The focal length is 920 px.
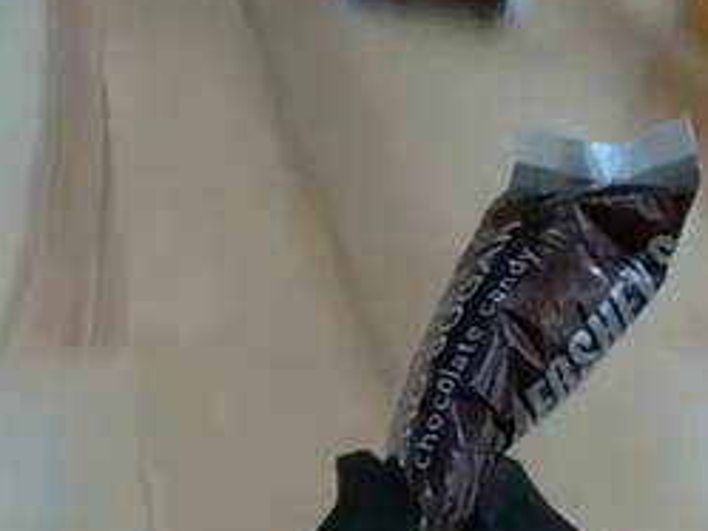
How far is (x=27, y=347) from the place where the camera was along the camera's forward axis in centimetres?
20.5

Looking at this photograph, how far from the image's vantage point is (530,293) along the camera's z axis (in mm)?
97

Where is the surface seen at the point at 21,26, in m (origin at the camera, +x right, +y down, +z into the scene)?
(-0.109, -0.078, 0.313)

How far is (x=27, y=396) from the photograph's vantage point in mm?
195

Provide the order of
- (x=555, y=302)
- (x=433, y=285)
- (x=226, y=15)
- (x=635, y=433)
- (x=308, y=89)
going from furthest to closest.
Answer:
(x=226, y=15) > (x=308, y=89) > (x=433, y=285) > (x=635, y=433) > (x=555, y=302)

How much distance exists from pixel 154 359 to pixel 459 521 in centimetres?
13.1

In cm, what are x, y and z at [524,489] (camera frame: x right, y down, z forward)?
(1.8, 2.3, 9.4)

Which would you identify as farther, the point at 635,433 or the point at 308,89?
the point at 308,89

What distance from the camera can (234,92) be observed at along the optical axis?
0.301 metres

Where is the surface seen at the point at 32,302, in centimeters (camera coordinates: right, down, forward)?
(-7.5, 0.9, 21.6)

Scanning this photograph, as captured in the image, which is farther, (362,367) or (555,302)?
(362,367)

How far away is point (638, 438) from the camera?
0.693 ft

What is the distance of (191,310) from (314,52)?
0.138m

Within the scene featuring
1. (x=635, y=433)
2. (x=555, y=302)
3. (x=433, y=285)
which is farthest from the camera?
(x=433, y=285)

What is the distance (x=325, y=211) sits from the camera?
260 millimetres

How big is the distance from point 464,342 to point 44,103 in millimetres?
217

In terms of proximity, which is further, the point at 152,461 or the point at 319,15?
the point at 319,15

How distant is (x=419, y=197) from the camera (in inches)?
10.70

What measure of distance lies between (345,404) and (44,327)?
71 millimetres

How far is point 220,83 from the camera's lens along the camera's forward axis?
11.96 inches

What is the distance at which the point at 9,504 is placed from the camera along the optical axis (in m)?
0.174

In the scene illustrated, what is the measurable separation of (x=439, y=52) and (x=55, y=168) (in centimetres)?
15.0

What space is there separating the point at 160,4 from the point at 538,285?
27.4 centimetres
